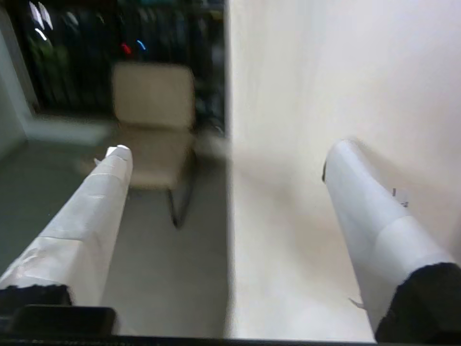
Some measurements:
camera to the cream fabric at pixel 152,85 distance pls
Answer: 199.6 centimeters
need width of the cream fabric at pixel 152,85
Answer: 55.1 centimeters
